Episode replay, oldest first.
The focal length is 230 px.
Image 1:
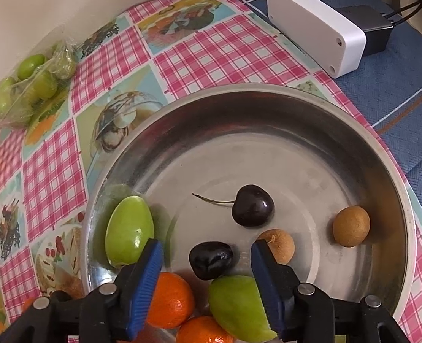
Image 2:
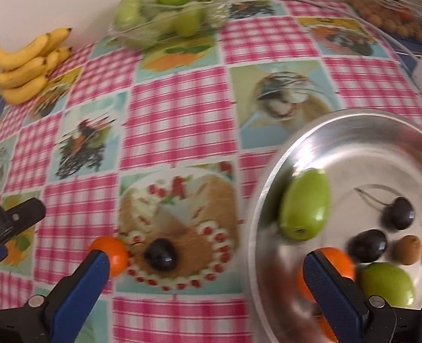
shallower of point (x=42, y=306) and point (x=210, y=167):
point (x=42, y=306)
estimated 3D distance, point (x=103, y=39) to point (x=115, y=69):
15.5 cm
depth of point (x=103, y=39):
39.3 cm
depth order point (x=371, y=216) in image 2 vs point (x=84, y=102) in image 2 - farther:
point (x=84, y=102) in image 2
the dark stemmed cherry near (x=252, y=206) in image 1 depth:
14.7 cm
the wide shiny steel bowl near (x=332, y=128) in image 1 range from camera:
14.3 cm
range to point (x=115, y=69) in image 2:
32.0 cm
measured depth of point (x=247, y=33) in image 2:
29.8 cm
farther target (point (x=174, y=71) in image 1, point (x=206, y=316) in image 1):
point (x=174, y=71) in image 1
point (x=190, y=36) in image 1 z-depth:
24.6 cm
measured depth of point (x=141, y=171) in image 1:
18.8 cm
